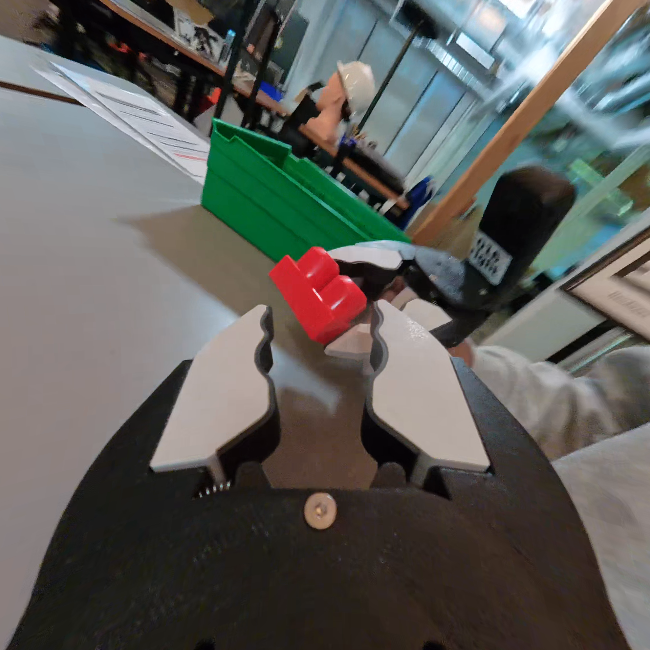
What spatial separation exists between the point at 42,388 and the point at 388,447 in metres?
0.17

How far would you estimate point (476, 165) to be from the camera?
2347 millimetres

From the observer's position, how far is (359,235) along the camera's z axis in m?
0.31

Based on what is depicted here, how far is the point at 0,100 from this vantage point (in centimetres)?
29.1

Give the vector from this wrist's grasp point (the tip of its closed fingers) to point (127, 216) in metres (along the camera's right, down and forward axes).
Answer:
(-0.195, -0.099, 0.127)

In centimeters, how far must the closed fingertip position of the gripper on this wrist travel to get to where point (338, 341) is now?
2.9

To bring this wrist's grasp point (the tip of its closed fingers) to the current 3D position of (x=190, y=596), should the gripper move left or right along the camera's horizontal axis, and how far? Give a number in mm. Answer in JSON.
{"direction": "left", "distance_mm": 18}

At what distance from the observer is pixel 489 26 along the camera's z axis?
3609 mm

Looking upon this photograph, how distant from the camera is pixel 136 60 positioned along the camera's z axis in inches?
97.00

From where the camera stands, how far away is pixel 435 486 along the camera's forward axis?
0.06 meters

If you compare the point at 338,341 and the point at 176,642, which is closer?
the point at 176,642

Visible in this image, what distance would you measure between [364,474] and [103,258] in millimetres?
266

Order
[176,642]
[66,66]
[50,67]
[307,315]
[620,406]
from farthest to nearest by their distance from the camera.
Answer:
[66,66] > [50,67] > [620,406] > [307,315] > [176,642]

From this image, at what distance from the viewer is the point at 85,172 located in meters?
0.28

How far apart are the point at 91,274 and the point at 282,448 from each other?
18.9cm

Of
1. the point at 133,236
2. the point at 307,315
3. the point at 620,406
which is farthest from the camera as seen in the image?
the point at 620,406

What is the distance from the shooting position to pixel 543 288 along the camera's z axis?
348.4cm

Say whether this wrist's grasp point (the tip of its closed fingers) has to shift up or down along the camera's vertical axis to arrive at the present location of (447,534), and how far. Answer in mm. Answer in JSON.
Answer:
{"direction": "down", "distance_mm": 45}

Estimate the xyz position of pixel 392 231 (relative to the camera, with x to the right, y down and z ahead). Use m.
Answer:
(0.121, -0.167, 0.488)

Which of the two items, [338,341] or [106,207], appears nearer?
[338,341]

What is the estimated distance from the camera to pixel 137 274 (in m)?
0.23

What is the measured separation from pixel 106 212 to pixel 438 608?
34.5cm

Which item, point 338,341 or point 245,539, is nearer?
point 245,539

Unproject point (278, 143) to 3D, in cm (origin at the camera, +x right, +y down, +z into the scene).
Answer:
(-7.7, -29.6, 44.6)

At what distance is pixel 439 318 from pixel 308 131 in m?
1.72

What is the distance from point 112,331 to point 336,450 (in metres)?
0.18

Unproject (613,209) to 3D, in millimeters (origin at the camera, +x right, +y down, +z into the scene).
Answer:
(3414, -1372, 3226)
